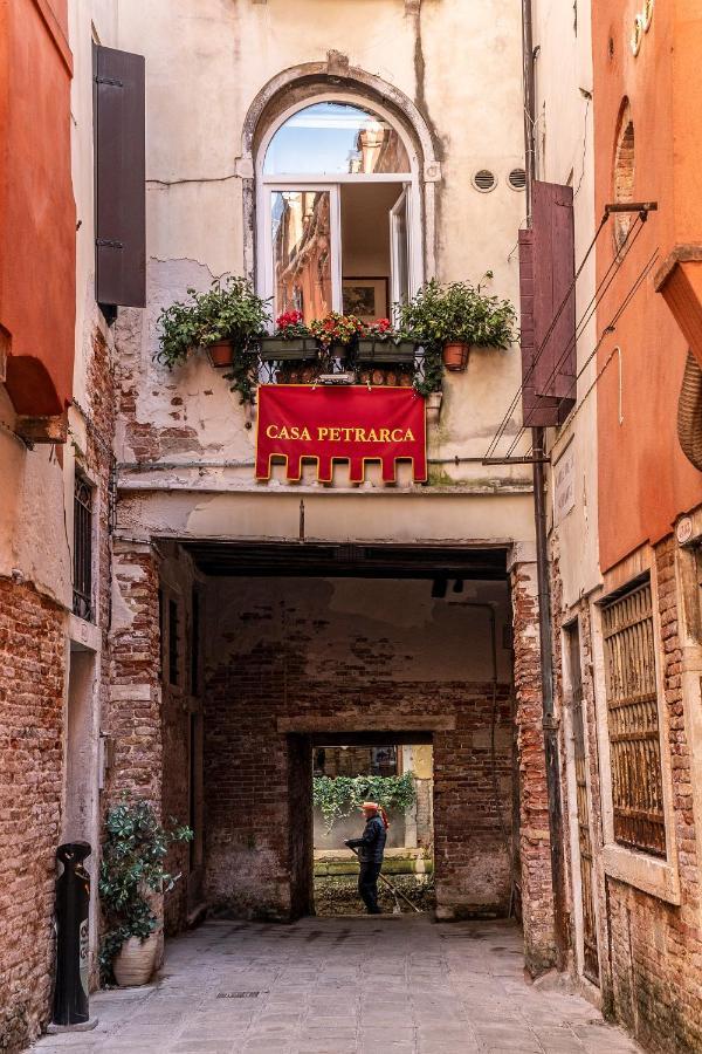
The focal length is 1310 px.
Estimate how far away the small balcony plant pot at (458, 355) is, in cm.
1053.1
